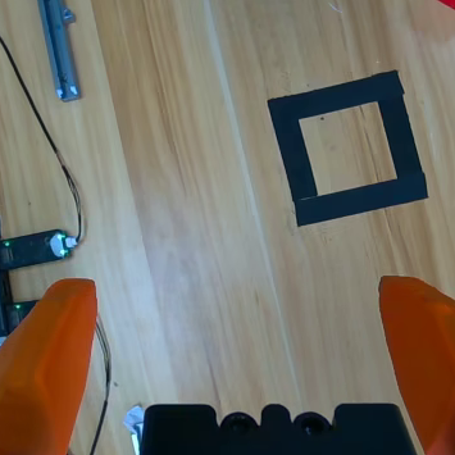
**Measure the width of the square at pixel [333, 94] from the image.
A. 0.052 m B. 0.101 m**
B

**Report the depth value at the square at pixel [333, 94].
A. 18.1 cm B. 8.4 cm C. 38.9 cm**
C

